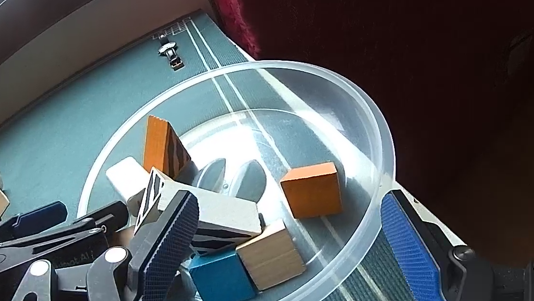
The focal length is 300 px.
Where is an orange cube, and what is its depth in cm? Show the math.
Location: (313, 190)
Edges: (285, 197), (342, 185)
Apparent size = √((342 − 285)² + (197 − 185)²) = 58 px
Physical size ≈ 3.2 cm
Depth = focal length × physical size / apparent size = 300 × 3.2 / 58 = 16.6 cm
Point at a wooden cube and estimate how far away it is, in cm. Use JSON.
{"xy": [273, 255], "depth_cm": 14.6}
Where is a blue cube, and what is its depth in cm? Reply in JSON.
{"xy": [220, 277], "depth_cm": 13.8}
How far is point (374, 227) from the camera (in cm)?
12.7
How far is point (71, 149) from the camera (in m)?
0.294
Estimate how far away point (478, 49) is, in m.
0.606
